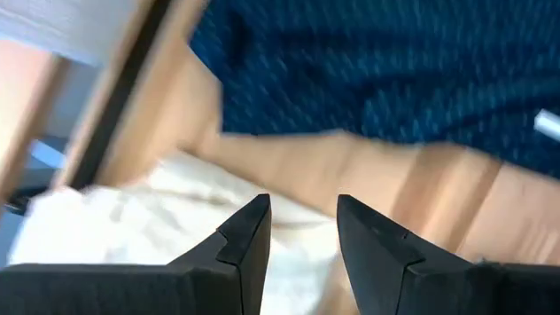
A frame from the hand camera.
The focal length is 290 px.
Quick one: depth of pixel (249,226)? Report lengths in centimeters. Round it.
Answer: About 8 centimeters
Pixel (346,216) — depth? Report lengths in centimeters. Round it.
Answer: About 9 centimeters
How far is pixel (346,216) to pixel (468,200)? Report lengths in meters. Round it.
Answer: About 0.29 meters
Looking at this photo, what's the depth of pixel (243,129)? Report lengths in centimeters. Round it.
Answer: About 31 centimeters
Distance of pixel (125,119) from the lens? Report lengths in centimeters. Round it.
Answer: About 33 centimeters
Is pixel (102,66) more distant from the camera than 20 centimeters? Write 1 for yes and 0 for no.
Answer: 1
